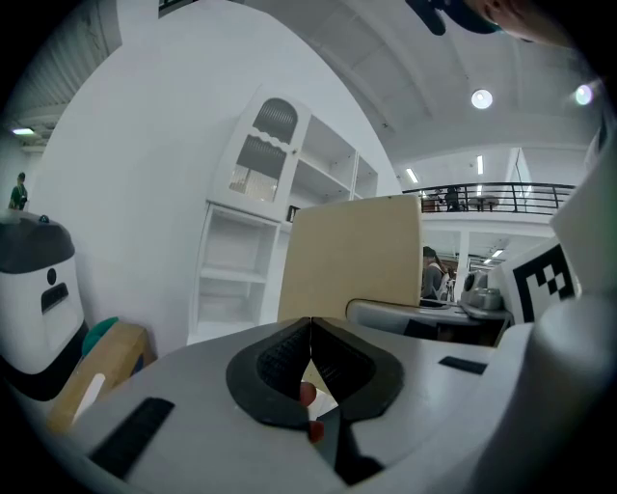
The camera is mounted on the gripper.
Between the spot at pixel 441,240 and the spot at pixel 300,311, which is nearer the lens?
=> the spot at pixel 300,311
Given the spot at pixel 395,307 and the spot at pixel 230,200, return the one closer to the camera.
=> the spot at pixel 395,307
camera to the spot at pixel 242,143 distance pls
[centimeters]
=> 45.7 centimeters
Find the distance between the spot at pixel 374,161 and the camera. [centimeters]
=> 140.1 centimeters
